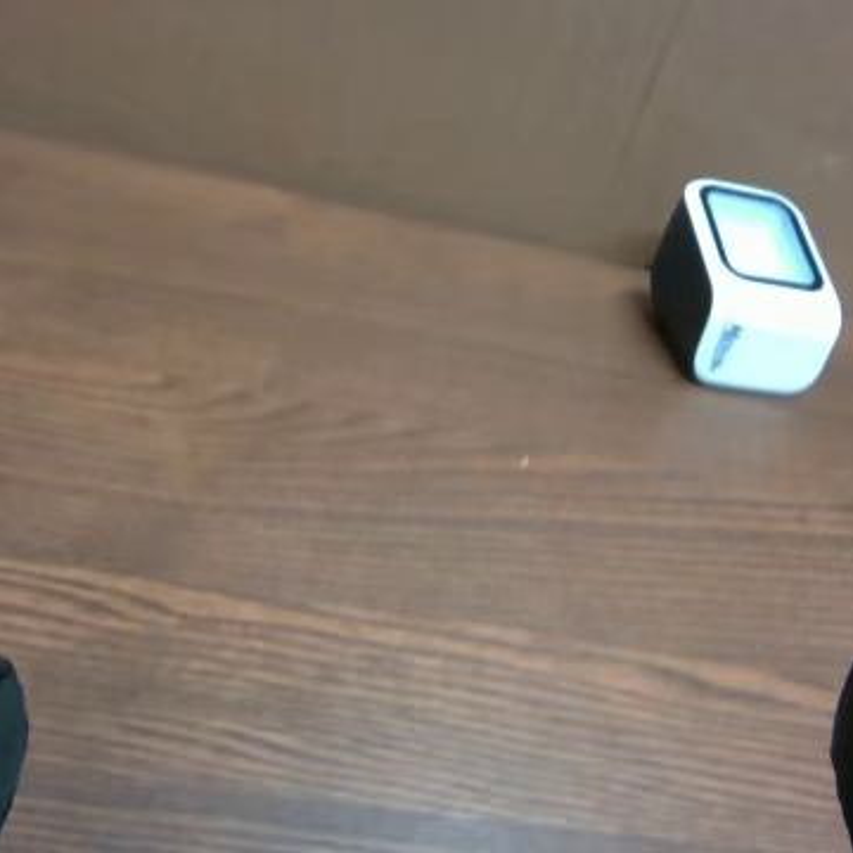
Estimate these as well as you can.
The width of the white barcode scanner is 116mm.
